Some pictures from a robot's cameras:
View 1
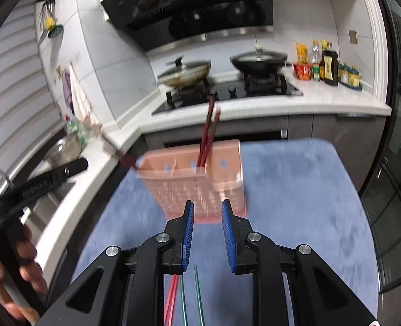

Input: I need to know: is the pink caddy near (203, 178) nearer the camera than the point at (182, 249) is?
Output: nope
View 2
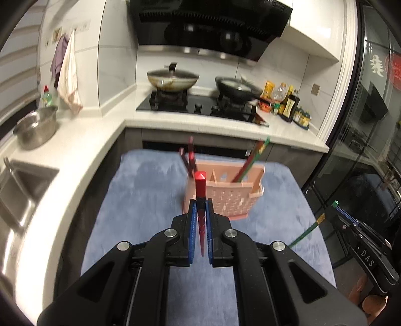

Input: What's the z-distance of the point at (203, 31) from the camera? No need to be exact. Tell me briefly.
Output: Approximately 72 cm.
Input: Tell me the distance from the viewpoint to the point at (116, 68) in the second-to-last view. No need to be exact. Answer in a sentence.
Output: I'd say 75 cm.
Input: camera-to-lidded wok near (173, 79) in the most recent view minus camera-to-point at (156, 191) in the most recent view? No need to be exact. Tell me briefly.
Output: 29 cm farther.
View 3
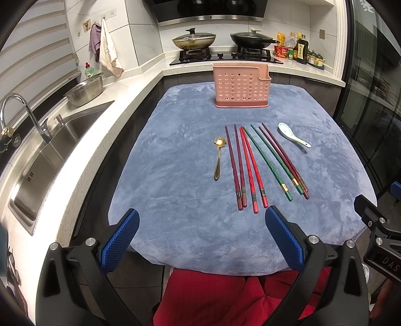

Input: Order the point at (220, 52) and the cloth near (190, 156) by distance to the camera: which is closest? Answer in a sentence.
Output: The cloth near (190, 156) is in front.
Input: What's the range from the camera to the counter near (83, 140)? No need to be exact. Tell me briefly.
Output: 36 cm or so.
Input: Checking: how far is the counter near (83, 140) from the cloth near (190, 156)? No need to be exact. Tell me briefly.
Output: Roughly 33 cm.
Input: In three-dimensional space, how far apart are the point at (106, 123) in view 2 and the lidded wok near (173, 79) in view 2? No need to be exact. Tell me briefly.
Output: 40 cm
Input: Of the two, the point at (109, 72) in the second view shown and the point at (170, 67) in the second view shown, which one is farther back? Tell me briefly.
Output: the point at (170, 67) in the second view shown
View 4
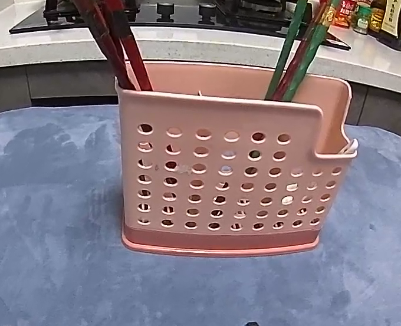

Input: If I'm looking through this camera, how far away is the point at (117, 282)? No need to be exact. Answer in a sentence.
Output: I'd say 27 cm.
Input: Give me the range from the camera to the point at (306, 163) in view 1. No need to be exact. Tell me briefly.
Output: Maybe 38 cm.
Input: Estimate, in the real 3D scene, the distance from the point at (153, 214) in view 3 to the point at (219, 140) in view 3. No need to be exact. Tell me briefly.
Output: Around 23 cm, point to point.
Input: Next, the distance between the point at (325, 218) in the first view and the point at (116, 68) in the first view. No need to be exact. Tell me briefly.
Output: Close to 110 cm.
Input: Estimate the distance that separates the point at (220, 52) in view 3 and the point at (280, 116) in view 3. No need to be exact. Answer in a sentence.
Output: The distance is about 100 cm.
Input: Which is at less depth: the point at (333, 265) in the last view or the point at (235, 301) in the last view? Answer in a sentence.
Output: Pretty sure it's the point at (235, 301) in the last view.
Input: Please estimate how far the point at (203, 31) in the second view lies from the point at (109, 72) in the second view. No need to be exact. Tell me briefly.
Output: Estimated: 63 cm.
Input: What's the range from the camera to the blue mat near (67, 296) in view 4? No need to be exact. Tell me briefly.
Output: 25 cm, roughly.
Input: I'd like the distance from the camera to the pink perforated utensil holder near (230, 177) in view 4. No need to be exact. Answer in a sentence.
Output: I'd say 26 cm.
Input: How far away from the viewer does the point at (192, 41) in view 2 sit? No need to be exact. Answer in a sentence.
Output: I'd estimate 80 cm.
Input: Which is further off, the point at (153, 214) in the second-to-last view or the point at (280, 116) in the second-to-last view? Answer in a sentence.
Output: I'd go with the point at (280, 116) in the second-to-last view.
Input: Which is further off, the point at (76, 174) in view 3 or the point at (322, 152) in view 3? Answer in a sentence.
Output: That would be the point at (322, 152) in view 3.
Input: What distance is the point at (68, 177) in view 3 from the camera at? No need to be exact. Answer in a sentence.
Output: That's 27 cm.
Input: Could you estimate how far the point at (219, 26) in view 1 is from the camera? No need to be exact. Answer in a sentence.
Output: I'd say 77 cm.
